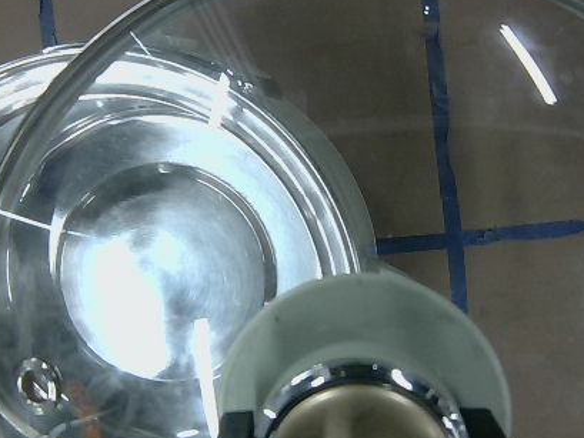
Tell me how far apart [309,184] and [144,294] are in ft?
0.302

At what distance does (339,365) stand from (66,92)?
130mm

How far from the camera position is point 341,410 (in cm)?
13.2

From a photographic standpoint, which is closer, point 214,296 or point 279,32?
point 214,296

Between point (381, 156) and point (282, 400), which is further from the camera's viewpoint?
point (381, 156)

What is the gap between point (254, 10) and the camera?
36.8cm

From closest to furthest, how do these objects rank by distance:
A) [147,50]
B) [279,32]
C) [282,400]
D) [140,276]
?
[282,400] < [147,50] < [140,276] < [279,32]

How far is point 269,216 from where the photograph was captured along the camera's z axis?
294 millimetres

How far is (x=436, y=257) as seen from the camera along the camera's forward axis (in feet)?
1.335

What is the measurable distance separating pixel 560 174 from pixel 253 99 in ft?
0.721

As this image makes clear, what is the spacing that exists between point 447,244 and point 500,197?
43 millimetres

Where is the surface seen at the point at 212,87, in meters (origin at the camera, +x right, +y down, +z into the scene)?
(-0.031, -0.051, 0.257)

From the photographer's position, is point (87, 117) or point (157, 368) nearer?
point (87, 117)

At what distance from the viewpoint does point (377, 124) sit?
403mm

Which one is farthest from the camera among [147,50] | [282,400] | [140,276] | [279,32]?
[279,32]

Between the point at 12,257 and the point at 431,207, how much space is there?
254mm

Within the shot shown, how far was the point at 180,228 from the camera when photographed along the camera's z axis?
298mm

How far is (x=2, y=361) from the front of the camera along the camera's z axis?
22.3 cm

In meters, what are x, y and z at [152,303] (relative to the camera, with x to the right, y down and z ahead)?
(-0.064, 0.039, 0.307)

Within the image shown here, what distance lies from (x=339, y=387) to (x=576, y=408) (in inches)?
13.01

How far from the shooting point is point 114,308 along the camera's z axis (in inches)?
11.92

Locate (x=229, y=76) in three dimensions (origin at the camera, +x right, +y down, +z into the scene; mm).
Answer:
(-24, -55, 252)

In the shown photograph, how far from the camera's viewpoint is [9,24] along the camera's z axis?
42.7 cm
